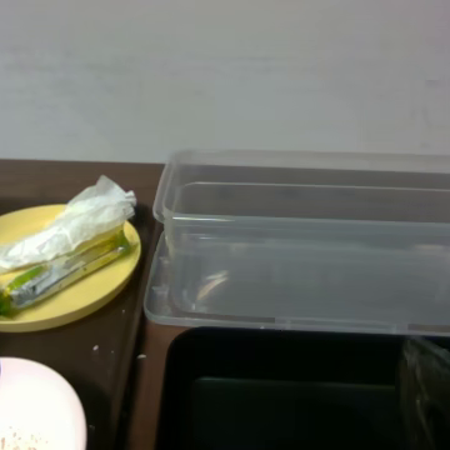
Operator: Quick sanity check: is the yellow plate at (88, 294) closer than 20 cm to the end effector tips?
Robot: nope
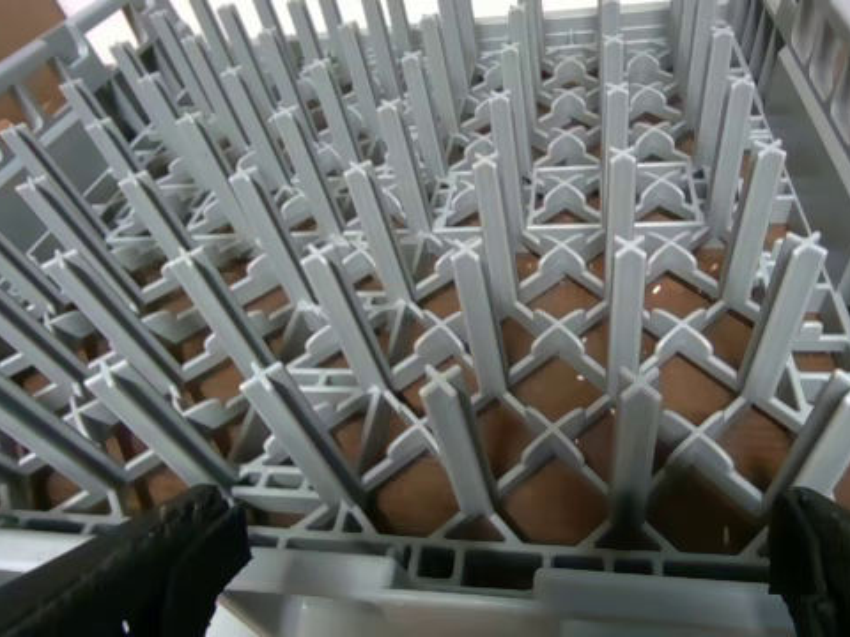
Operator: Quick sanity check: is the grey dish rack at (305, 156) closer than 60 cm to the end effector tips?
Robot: yep
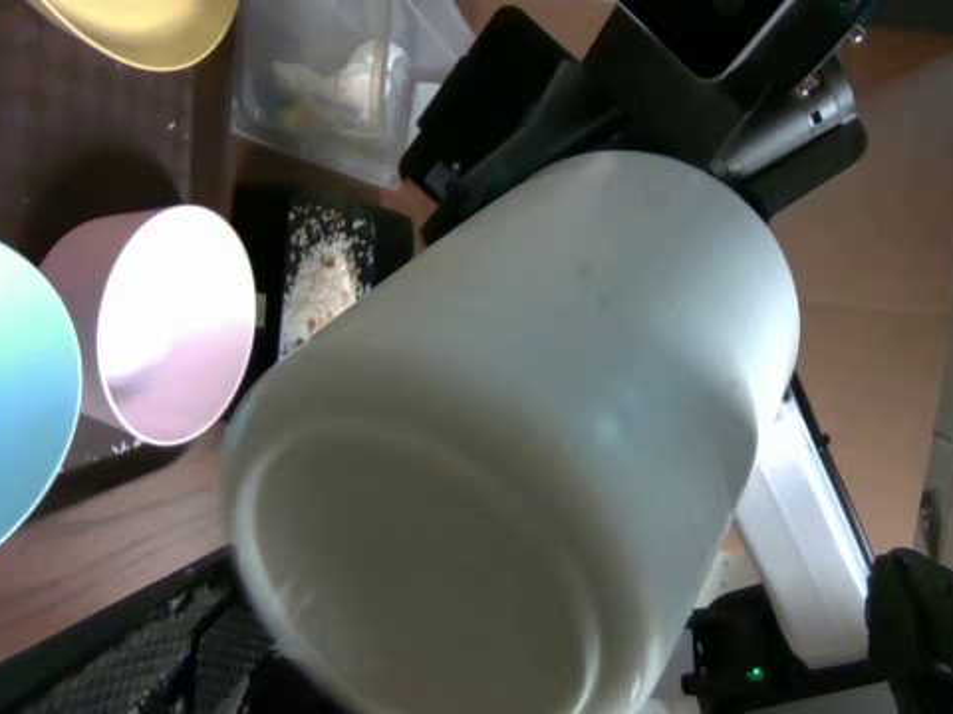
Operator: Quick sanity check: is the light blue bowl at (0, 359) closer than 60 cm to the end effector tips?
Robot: yep
